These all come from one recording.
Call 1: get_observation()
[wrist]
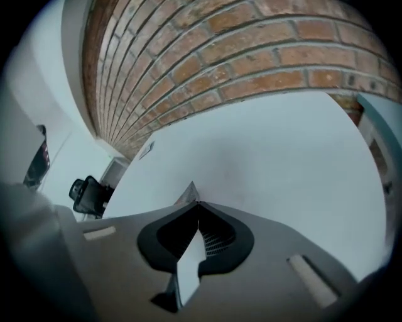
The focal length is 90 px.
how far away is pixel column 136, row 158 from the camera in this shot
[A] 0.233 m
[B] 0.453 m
[B]
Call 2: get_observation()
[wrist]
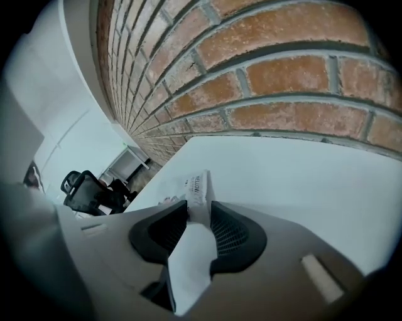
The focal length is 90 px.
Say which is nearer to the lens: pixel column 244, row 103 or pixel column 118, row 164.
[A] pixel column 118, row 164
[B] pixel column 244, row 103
[B]
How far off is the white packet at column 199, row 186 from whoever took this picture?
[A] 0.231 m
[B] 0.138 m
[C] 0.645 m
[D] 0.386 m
[B]
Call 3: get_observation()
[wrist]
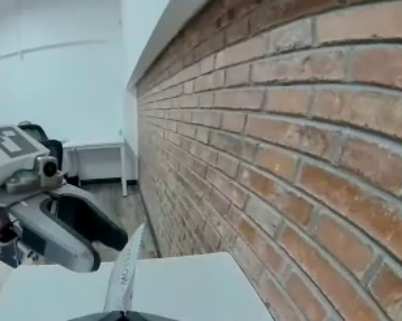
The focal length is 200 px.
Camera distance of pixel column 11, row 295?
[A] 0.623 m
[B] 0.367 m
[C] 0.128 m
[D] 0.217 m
[D]
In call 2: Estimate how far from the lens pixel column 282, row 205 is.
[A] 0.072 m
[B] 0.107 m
[A]
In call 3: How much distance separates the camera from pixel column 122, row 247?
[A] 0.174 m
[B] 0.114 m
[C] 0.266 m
[A]
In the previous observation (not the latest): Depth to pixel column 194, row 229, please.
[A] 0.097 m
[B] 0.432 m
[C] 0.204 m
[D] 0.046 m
[A]
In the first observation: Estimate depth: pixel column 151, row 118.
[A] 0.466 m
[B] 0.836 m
[A]
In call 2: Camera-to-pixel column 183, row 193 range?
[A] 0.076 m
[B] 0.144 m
[B]
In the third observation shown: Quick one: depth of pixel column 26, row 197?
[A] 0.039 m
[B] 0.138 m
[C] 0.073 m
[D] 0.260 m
[B]
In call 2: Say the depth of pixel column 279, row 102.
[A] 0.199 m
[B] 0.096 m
[B]
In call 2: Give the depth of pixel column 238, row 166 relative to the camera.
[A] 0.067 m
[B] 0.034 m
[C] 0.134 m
[C]
